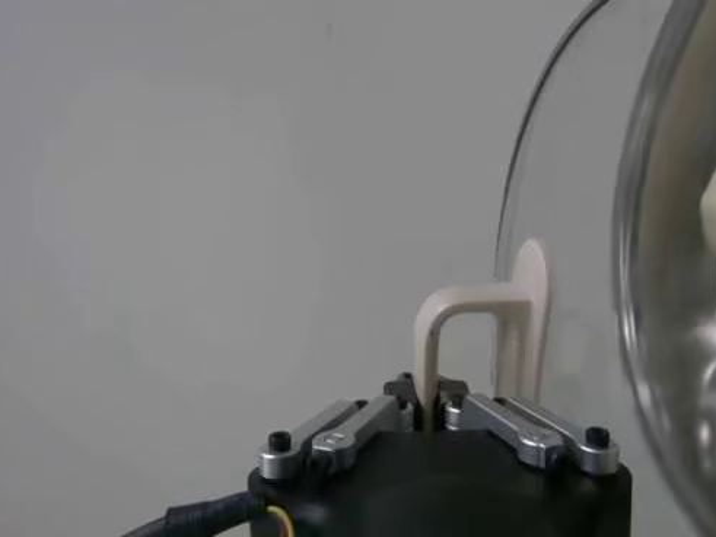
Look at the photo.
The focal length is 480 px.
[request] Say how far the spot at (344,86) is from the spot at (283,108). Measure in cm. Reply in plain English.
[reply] The spot at (344,86) and the spot at (283,108) sit about 6.7 cm from each other.
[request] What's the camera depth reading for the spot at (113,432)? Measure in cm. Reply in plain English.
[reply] In this image, the depth of the spot at (113,432) is roughly 60.0 cm.
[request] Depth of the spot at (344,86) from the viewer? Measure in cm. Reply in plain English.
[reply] The spot at (344,86) lies at roughly 48.0 cm from the camera.
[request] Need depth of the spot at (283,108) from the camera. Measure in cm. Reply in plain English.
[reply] Along the camera's viewing axis, the spot at (283,108) is 49.5 cm out.
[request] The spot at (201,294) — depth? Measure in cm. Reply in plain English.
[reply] By my estimate, the spot at (201,294) is 54.7 cm from the camera.
